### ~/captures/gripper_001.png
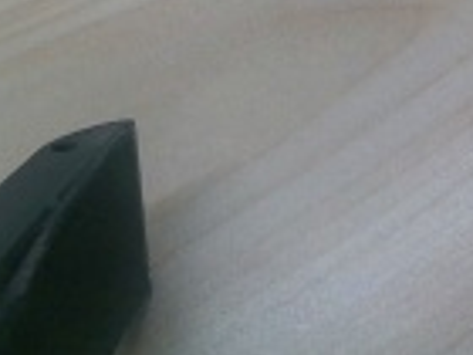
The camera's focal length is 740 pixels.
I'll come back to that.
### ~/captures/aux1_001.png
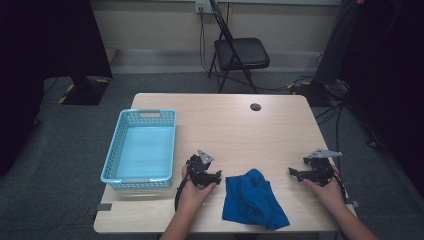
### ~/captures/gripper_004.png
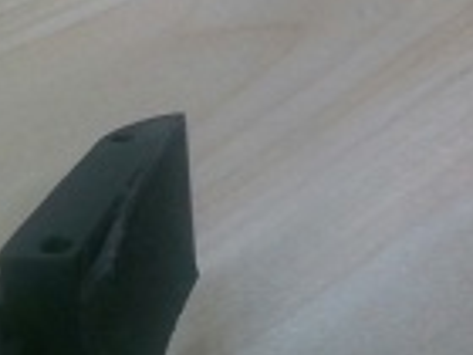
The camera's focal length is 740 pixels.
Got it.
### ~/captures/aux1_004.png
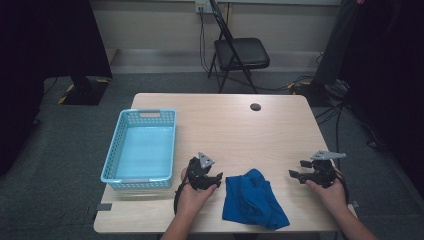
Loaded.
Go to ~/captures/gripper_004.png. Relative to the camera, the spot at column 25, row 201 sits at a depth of 5 inches.
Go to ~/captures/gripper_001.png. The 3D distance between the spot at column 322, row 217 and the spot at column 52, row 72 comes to 2 inches.
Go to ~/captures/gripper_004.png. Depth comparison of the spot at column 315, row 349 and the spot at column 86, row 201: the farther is the spot at column 315, row 349.
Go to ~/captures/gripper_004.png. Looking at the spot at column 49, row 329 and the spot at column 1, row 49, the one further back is the spot at column 1, row 49.
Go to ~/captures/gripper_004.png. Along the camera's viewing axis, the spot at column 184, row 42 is 6 inches out.
